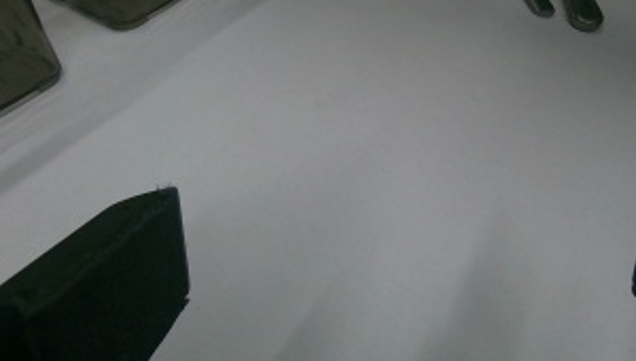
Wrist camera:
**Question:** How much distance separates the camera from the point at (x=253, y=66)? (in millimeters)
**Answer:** About 207 millimeters

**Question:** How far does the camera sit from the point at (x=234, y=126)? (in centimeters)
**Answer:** About 18.5 centimeters

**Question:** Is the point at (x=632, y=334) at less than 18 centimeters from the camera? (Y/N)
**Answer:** Y

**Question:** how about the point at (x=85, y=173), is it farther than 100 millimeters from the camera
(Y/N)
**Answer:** Y

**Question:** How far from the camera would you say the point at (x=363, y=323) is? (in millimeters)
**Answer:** About 138 millimeters

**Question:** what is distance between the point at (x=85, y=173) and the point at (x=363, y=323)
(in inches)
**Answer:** About 4.3 inches

